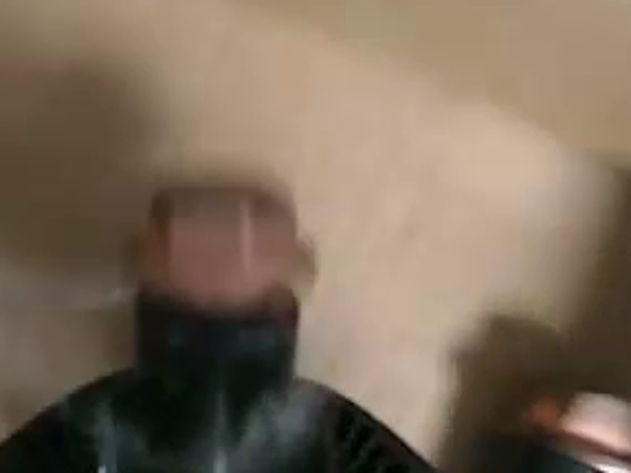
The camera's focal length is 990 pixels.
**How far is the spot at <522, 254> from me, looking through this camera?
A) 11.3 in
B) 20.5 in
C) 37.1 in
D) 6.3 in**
D

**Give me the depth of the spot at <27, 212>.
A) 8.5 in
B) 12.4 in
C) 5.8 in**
C

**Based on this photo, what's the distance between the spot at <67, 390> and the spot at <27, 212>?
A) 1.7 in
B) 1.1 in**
B

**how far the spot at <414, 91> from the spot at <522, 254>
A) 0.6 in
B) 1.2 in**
B

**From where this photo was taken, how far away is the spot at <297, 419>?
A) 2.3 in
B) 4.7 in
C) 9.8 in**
B

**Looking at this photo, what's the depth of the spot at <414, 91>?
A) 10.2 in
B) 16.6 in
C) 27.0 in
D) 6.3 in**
D

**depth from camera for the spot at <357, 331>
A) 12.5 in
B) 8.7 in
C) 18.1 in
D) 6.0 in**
D

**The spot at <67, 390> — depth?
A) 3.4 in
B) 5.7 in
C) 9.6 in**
B

